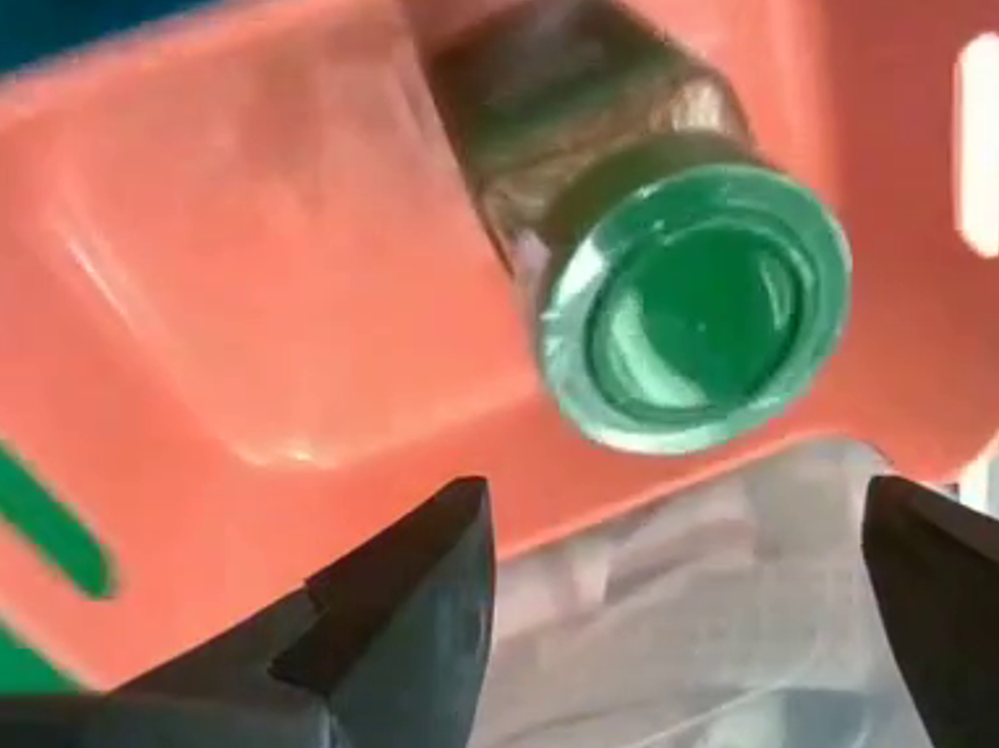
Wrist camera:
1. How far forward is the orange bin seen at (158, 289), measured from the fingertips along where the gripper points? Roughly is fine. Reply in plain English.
The fingertips would come level with the orange bin seen at (158, 289) after a forward move of 9 centimetres.
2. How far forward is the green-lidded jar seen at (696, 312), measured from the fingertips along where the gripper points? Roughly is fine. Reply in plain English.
The fingertips would come level with the green-lidded jar seen at (696, 312) after a forward move of 1 centimetre.
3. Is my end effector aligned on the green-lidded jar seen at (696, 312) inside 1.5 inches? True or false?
True.
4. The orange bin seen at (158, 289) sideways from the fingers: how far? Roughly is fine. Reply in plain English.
Taken left-right from the claw, the orange bin seen at (158, 289) is located 12 centimetres left.
